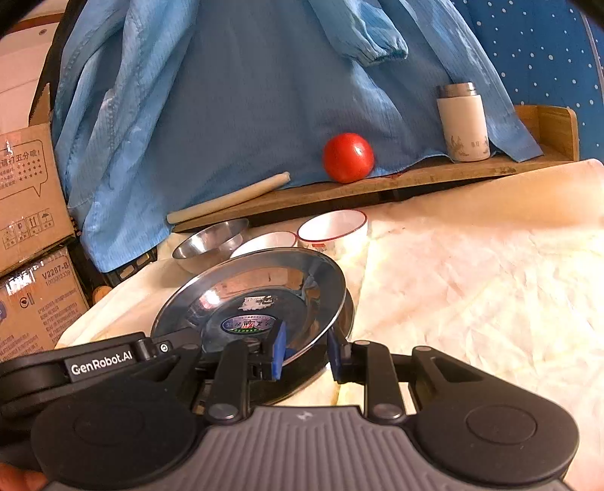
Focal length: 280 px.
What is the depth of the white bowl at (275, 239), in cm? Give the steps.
Physical size ≈ 8.0 cm
Edges: (237, 247), (296, 237)
Size in the image = √((296 - 237)² + (247 - 237)²) = 60 px
Distance = focal length × physical size / size in the image = 280 × 8.0 / 60 = 37.3 cm
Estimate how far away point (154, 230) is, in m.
0.455
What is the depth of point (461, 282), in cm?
22.1
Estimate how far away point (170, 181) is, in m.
0.451
